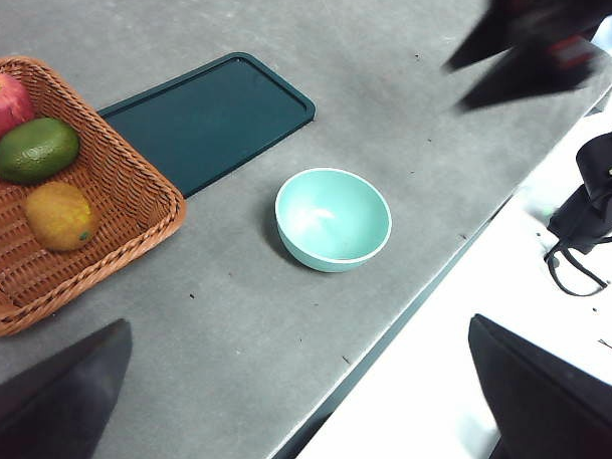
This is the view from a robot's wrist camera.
If the robot was trying to centre the green fruit at x=35, y=150, did its aim overshoot to the right?
Answer:
yes
Where would you grab the brown-orange fruit, its left or right side, to pull it out toward the nearest side edge of the image?
Answer:
left
